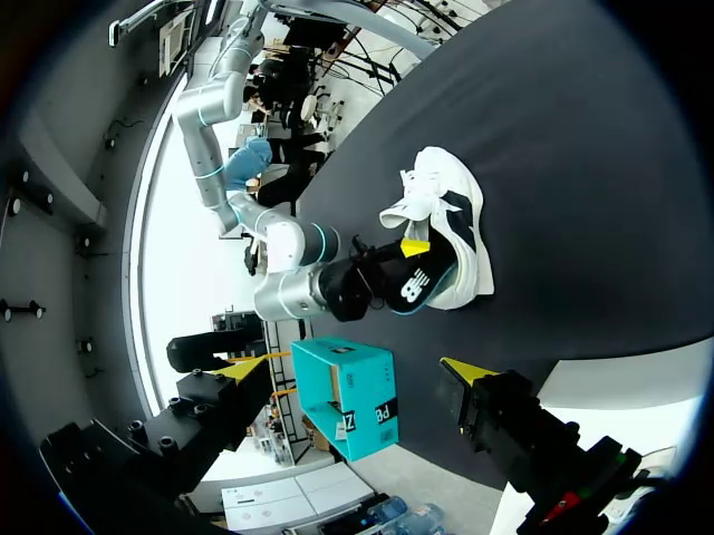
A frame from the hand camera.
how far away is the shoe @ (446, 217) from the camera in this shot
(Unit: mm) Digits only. 317
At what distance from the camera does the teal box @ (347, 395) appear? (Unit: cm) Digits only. 48.2
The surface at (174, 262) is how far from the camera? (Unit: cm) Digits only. 248.9
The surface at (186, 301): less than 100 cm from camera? no
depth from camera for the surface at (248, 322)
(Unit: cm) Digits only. 256.8
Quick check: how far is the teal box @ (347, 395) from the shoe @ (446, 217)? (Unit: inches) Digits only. 16.5
